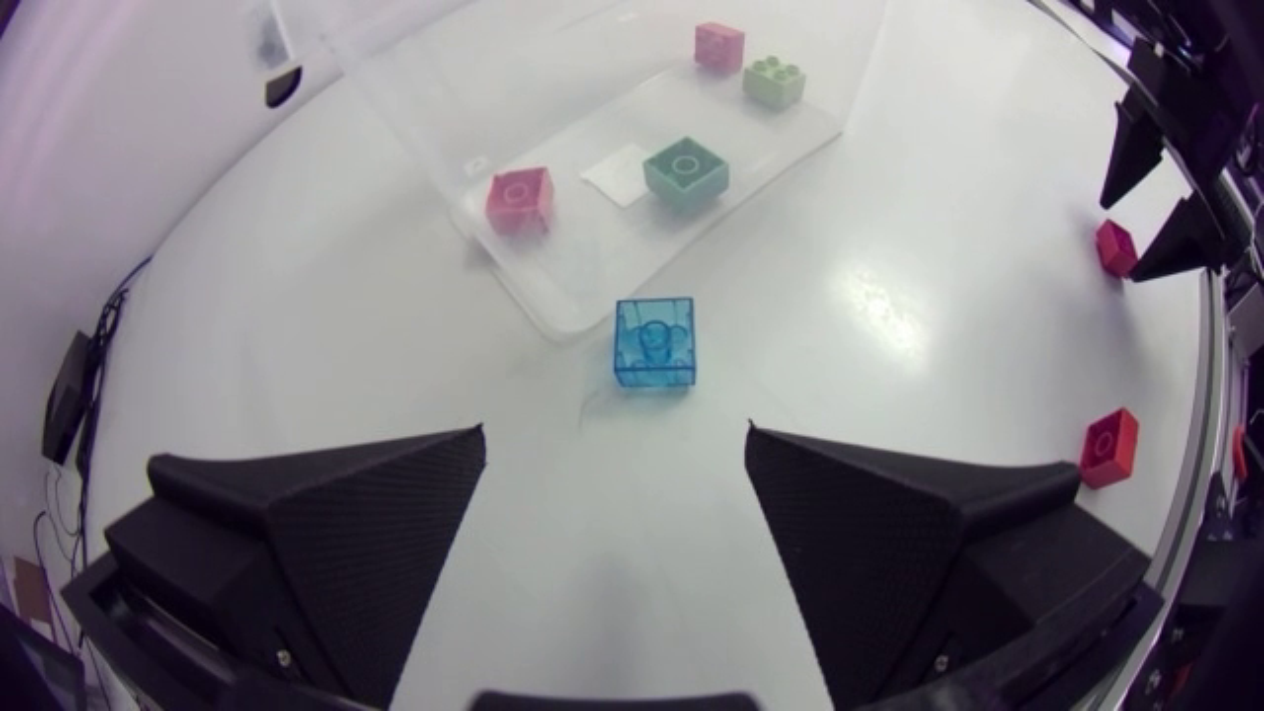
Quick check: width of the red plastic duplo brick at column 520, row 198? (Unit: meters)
0.034 meters.
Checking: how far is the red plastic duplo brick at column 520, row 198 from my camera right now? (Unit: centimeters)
22.0 centimeters.
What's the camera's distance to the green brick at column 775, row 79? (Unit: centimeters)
22.2 centimeters.
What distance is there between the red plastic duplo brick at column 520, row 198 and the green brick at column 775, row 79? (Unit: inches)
6.4 inches.
